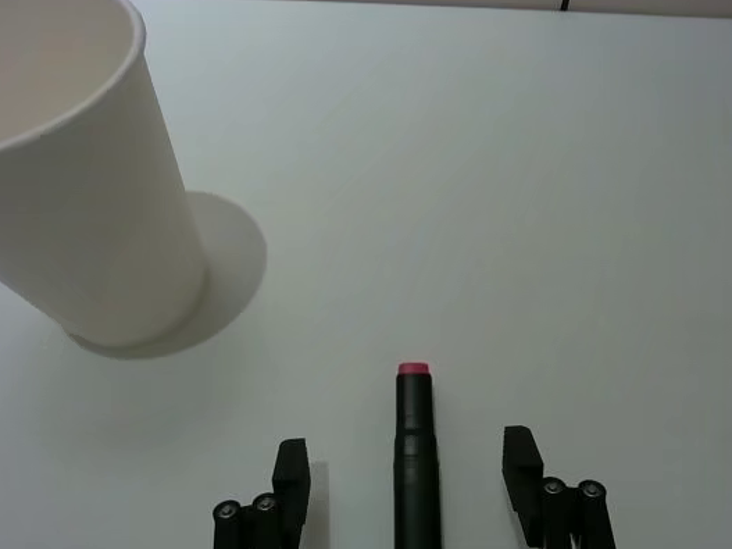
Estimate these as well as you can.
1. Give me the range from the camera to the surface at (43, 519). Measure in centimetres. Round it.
That's 21 cm.
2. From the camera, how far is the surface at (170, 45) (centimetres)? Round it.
37 cm.
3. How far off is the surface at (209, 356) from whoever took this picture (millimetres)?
Roughly 244 mm.
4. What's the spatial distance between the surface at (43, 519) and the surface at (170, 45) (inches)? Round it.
Around 11 in, point to point.
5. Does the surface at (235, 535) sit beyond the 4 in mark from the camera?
yes
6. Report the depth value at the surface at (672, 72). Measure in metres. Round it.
0.34 m or so.
